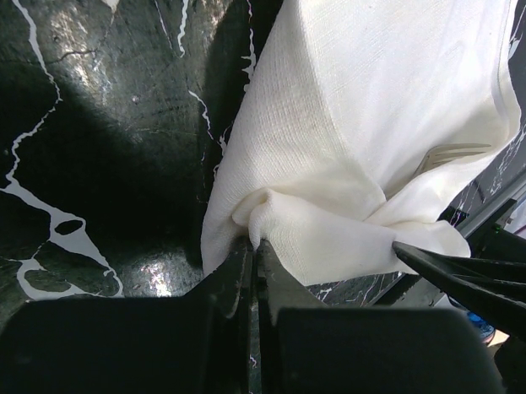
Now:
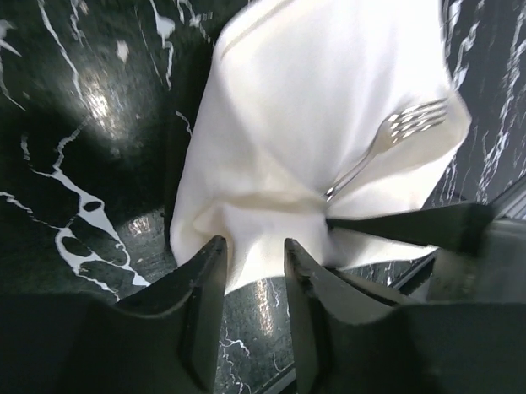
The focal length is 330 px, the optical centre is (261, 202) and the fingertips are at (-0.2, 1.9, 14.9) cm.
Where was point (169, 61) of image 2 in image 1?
[182, 12]
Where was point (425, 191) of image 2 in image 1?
[461, 187]
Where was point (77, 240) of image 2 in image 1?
[48, 272]
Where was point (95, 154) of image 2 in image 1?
[70, 154]
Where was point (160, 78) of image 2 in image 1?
[169, 40]
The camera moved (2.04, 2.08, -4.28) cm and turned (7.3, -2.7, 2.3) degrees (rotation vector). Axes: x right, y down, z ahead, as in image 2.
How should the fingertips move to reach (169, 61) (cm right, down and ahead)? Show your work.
Match in image 1: (182, 12)
Lens distortion: small
With the camera's turn undone = (182, 12) rotated by (-7.3, 2.7, -2.3) degrees = (196, 69)
Parallax in x = 196 - 169 = 27 px
Pixels from centre = 196 - 261 = -65 px
Depth = (focal length * move right - pixels from centre * move ahead) / parallax = (330 * 2.04 - (-65) * (-4.28)) / 27 = (673.2 - 278.2) / 27 = 395 / 27 = 14.6 cm
Right of the camera = (x - centre x) * depth / focal length = (169 - 261) * 14.6 / 330 = -4.1 cm
Down from the camera = (y - centre y) * depth / focal length = (61 - 202) * 14.6 / 330 = -6.2 cm
Offset = (right, down, depth) - fingertips = (-4.1, -6.2, 14.6) - (-0.2, 1.9, 14.9) = (-3.9, -8.1, -0.3) cm
Between the fingers? no
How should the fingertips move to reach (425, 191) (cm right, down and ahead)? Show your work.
Match in image 1: (461, 187)
Lens distortion: small
With the camera's turn undone = (461, 187) rotated by (-7.3, 2.7, -2.3) degrees = (483, 221)
Parallax in x = 483 - 425 = 58 px
Pixels from centre = 483 - 261 = 222 px
Depth = (focal length * move right - pixels from centre * move ahead) / parallax = (330 * 2.04 - 222 * (-4.28)) / 58 = (673.2 - (-950.16)) / 58 = 1623.36 / 58 = 28.0 cm
Right of the camera = (x - centre x) * depth / focal length = (425 - 261) * 28.0 / 330 = 13.9 cm
Down from the camera = (y - centre y) * depth / focal length = (191 - 202) * 28.0 / 330 = -0.9 cm
Offset = (right, down, depth) - fingertips = (13.9, -0.9, 28.0) - (-0.2, 1.9, 14.9) = (14.1, -2.8, 13.1) cm
Between the fingers? no
